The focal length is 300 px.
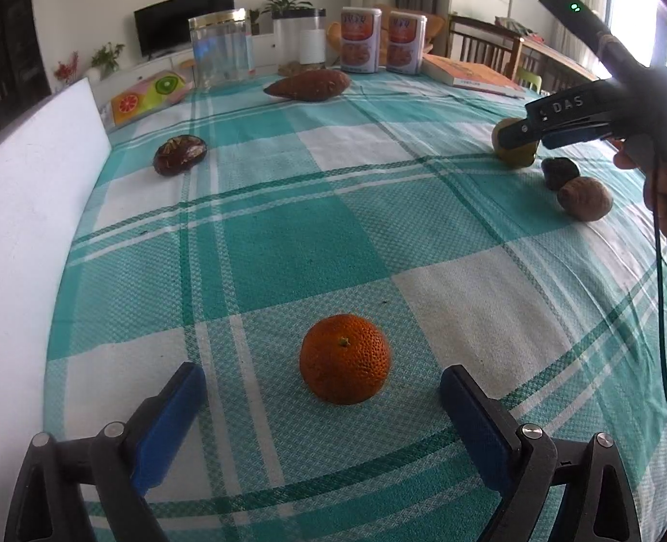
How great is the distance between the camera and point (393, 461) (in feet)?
0.300

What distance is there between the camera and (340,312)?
13.1cm

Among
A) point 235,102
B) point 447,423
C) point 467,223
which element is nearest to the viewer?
point 447,423

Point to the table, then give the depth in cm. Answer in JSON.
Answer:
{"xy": [305, 234], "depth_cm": 16.2}

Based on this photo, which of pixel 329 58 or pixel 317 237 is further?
pixel 329 58

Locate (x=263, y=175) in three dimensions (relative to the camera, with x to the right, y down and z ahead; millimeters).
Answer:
(-49, -68, 200)

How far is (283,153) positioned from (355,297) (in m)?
0.143

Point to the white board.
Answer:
[10,216]

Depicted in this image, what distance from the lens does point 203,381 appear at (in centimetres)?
10.5

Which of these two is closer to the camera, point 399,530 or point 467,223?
point 399,530

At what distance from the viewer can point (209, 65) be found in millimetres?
338

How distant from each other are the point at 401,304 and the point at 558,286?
0.349 ft

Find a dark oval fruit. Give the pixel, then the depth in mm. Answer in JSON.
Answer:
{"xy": [179, 155], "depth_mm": 199}

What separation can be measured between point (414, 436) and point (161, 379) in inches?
4.18

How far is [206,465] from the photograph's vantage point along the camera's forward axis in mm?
86

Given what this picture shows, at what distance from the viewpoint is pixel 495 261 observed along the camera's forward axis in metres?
0.154

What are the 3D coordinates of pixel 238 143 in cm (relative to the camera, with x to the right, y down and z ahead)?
(-8.2, -11.2, 23.5)

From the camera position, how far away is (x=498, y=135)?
0.220 m

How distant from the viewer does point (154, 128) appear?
0.279 meters

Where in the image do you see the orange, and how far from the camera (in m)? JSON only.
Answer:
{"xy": [345, 358], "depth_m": 0.092}
